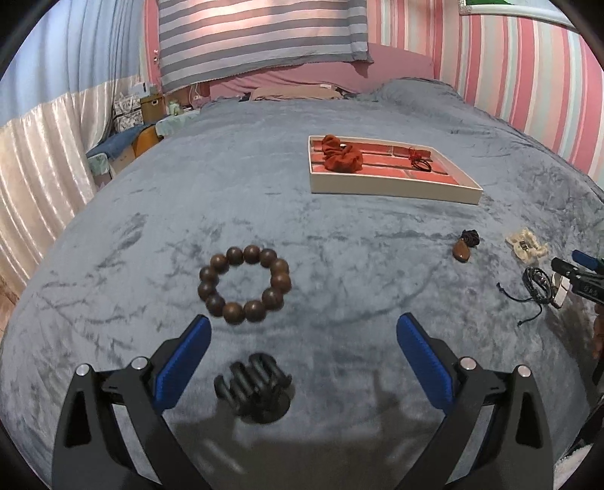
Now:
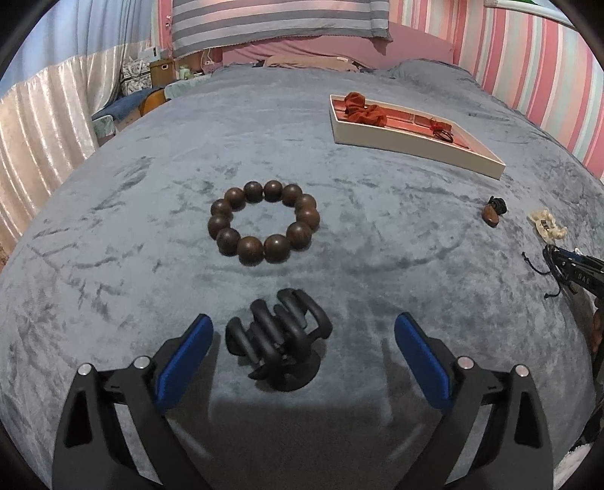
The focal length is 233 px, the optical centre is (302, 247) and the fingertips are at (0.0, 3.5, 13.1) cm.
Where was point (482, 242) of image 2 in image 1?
[448, 283]
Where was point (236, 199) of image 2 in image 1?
[221, 264]
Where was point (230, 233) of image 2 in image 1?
[216, 300]
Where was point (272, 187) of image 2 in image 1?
[251, 252]
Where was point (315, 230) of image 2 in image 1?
[287, 291]
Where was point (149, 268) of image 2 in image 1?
[153, 328]
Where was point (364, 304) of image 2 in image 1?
[327, 355]
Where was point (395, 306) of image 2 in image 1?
[355, 355]
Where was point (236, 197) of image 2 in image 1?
[220, 263]
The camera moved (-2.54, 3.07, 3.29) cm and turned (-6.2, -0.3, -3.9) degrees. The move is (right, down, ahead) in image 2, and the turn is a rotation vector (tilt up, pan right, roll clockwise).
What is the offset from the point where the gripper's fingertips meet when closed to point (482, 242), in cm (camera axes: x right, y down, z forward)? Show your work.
Match in image 1: (448, 283)
Lens distortion: too large to triangulate
Depth ≈ 18.8 cm
Right of the camera ≈ 18.6 cm
Down from the camera ≈ -0.5 cm
Offset = (right, down, depth) − fingertips = (18.6, -0.5, 18.8) − (0.0, 3.5, 13.1) = (18.6, -4.0, 5.7) cm
Between the fingers? no
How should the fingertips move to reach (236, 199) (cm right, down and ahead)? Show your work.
Match in image 1: (221, 264)
Lens distortion: too large to triangulate
Depth ≈ 20.2 cm
Right of the camera ≈ -5.9 cm
Down from the camera ≈ -4.4 cm
Offset = (right, down, depth) − fingertips = (-5.9, -4.4, 20.2) − (0.0, 3.5, 13.1) = (-5.9, -7.9, 7.1) cm
Between the fingers? no
